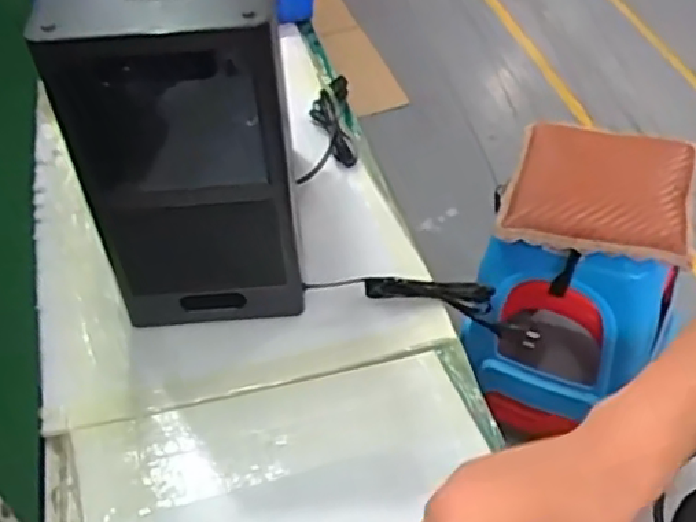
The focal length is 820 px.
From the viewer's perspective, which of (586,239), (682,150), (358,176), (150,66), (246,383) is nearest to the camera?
(150,66)

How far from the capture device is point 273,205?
0.79 meters

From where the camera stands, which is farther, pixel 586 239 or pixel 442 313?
pixel 586 239

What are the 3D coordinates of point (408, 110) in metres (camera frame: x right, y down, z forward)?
(0.197, -0.487, 2.687)

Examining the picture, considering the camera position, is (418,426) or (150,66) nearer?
(150,66)

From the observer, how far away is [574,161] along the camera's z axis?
132.4cm

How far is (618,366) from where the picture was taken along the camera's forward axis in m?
1.40

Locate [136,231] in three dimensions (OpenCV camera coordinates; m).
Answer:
(-0.204, -0.028, 0.797)

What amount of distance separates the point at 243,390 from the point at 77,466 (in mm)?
174

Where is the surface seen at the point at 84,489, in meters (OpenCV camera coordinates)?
(-0.249, 0.216, 0.770)

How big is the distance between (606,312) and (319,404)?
68.1cm

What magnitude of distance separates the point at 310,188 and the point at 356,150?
11.2 centimetres

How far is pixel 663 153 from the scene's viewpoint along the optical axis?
1371mm

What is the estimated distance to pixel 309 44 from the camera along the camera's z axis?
1.33m

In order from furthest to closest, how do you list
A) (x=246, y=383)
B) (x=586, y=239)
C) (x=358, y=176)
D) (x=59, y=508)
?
(x=586, y=239) > (x=358, y=176) > (x=246, y=383) > (x=59, y=508)

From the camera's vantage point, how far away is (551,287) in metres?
1.34

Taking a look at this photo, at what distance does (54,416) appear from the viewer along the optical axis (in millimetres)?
815

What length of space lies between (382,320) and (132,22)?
0.40m

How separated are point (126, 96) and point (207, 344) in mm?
303

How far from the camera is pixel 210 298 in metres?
0.87

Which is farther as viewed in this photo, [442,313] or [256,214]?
[442,313]

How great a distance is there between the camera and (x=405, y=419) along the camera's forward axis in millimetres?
812

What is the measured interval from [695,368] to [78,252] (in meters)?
0.79
